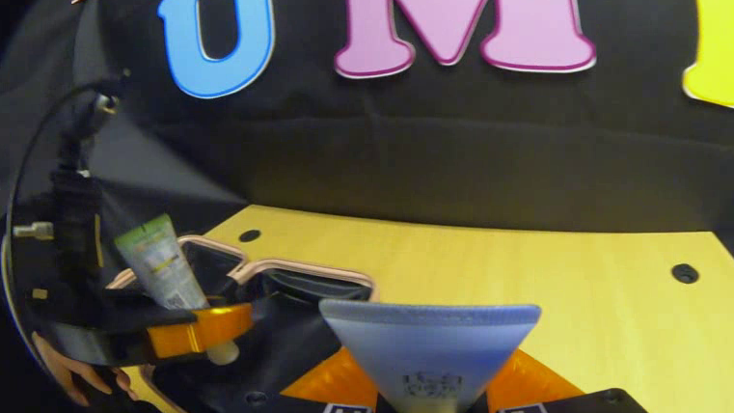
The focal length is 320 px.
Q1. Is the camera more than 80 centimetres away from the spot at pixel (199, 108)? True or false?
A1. false

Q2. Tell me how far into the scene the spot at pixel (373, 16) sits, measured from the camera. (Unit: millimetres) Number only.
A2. 351

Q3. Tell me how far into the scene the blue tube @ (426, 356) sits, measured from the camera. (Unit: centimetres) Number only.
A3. 6.8

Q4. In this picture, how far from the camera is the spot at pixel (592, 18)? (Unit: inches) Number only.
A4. 9.6

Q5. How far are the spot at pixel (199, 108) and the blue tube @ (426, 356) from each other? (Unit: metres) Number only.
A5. 0.682

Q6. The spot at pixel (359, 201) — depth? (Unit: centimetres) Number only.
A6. 59.5

